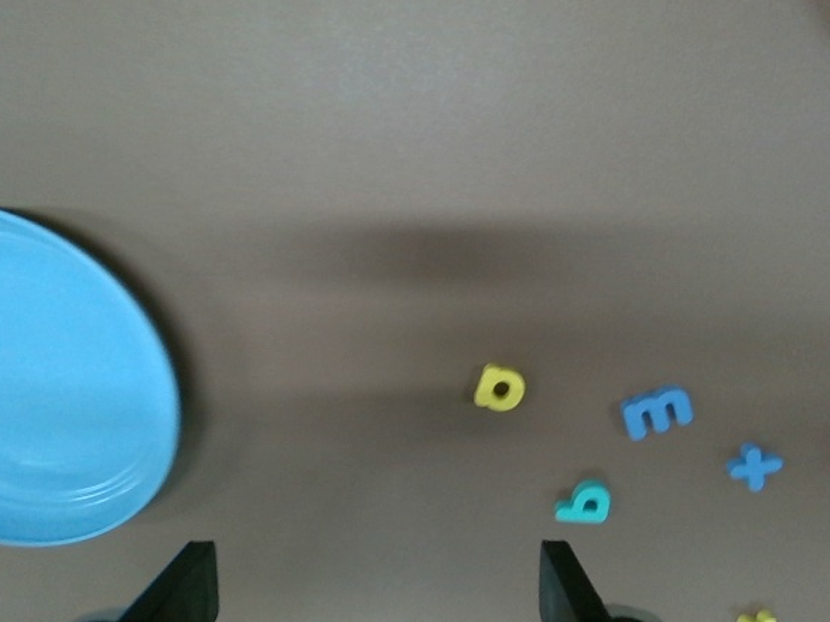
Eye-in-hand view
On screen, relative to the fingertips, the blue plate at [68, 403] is higher.
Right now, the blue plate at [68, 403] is 9.3 inches from the gripper tips.
